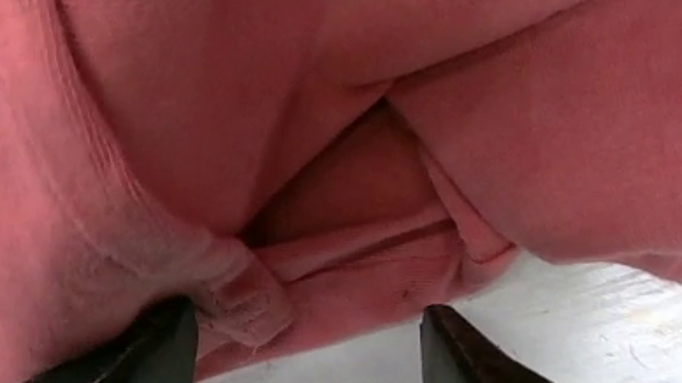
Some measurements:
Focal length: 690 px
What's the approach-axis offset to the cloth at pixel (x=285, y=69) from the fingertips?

Close to 15 mm.

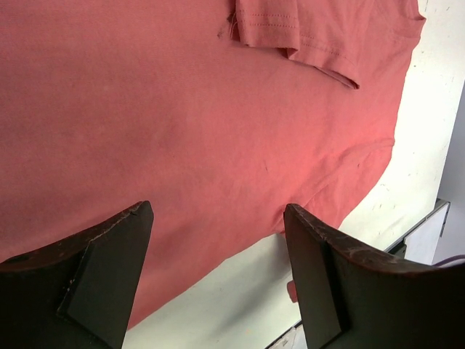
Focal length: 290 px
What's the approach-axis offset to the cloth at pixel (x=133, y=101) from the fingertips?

Close to 61 mm.

